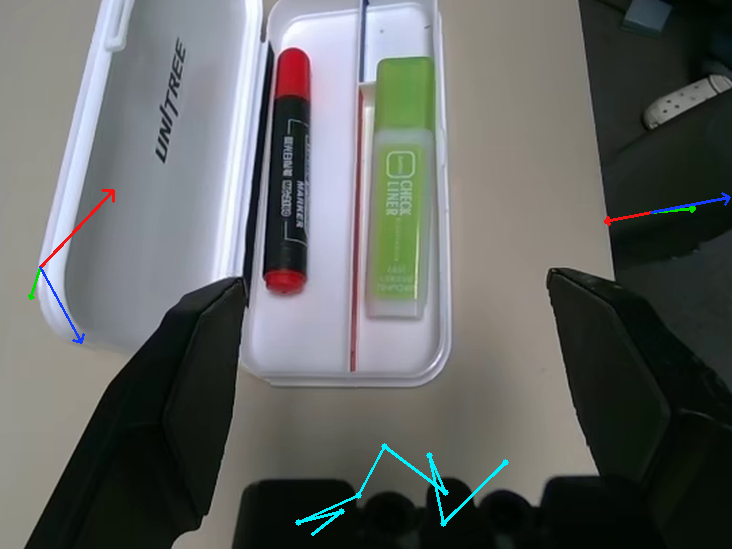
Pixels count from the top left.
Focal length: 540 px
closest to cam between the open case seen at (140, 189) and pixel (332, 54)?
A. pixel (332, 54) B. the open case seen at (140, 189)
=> B
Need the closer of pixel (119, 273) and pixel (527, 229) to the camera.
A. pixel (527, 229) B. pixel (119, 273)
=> B
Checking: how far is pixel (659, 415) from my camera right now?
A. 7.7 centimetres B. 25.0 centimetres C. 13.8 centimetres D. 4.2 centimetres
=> A
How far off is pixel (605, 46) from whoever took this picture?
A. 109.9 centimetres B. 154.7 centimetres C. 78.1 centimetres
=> A
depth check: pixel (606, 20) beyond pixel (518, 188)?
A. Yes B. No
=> A
